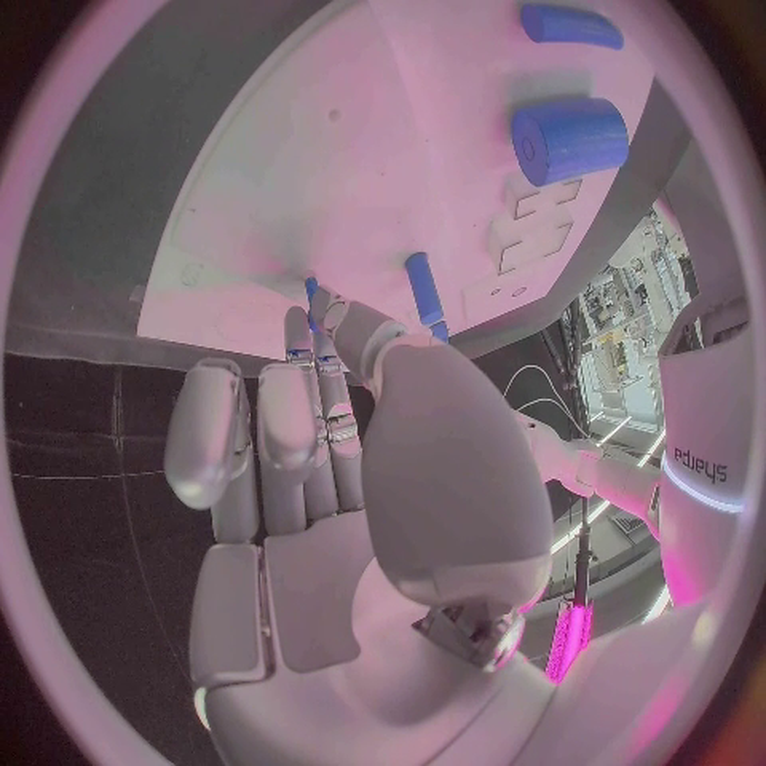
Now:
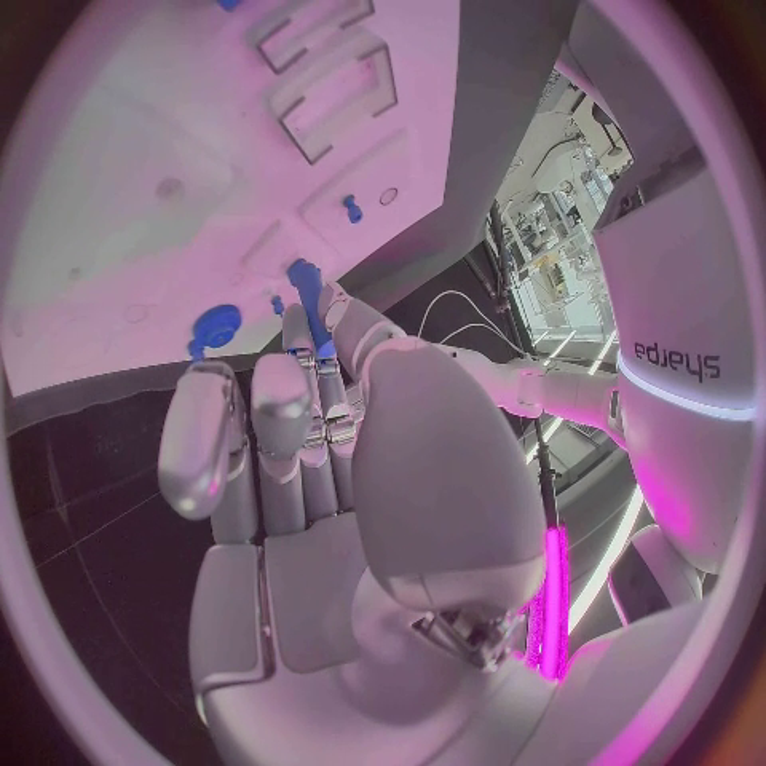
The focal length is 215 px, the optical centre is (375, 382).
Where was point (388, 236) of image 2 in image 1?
[500, 314]
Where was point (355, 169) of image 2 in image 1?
[509, 273]
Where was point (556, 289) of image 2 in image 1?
[617, 369]
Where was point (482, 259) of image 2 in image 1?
[556, 334]
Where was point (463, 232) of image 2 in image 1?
[552, 312]
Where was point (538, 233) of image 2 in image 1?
[605, 307]
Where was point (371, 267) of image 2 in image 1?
[476, 331]
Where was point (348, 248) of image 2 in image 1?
[473, 318]
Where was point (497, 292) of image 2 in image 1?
[566, 369]
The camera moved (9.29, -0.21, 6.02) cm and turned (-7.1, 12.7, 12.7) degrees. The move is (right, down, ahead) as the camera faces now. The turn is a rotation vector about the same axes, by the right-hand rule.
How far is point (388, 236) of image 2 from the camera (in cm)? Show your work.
In image 1: (500, 314)
Lens distortion: too large to triangulate
Depth ~ 29.2 cm
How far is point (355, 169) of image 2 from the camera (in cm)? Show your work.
In image 1: (509, 273)
Lens distortion: too large to triangulate
Depth ~ 14.8 cm
